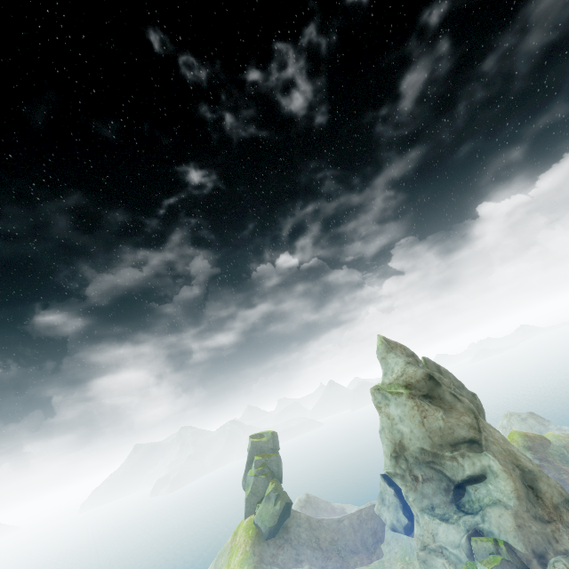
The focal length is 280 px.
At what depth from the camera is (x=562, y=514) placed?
27859 mm

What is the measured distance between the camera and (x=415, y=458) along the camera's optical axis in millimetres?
35281

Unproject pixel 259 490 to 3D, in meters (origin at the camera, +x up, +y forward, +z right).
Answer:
(-42.55, 58.81, -5.24)

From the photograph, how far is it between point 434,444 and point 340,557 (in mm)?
32119

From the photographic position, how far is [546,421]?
210 feet

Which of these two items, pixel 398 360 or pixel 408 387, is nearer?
pixel 408 387

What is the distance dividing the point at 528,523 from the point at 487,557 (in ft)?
17.3

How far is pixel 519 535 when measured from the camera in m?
26.3

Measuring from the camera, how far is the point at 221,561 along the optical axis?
181ft

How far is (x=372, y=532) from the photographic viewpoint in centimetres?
5084

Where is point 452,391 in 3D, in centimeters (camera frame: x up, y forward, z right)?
(-1402, 3722, 2204)

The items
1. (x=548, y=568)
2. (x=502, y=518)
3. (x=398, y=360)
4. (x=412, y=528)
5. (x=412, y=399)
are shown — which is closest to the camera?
(x=548, y=568)

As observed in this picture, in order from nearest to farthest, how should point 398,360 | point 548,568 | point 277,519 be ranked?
point 548,568 → point 398,360 → point 277,519

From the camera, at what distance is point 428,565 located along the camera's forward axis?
95.9 ft

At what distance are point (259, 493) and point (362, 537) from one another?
20.7 m

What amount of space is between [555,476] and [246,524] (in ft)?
175

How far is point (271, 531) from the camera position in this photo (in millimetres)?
52094

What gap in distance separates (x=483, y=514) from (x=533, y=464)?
8.25 meters

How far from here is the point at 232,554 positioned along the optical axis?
174 ft

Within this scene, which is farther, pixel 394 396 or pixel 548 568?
pixel 394 396

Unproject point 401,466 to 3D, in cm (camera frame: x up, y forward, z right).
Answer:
(-2313, 3619, 1487)

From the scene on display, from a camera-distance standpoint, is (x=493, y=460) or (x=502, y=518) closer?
(x=502, y=518)

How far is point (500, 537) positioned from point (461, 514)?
4.12 meters
